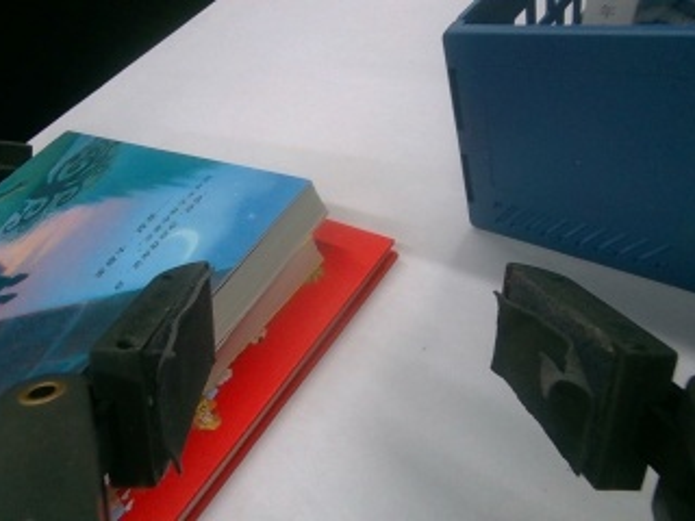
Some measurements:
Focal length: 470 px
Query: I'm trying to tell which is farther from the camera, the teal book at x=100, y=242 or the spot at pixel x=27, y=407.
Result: The teal book at x=100, y=242 sits farther back.
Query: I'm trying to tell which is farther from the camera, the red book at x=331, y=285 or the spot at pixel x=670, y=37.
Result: The red book at x=331, y=285 sits farther back.
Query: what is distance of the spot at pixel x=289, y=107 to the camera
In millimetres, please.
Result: It's roughly 340 millimetres from the lens.
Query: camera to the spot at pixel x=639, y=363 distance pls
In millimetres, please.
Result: That's 68 millimetres.
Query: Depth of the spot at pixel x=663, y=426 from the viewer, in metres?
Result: About 0.068 metres.
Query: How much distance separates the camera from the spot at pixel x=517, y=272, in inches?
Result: Looks like 3.7 inches.
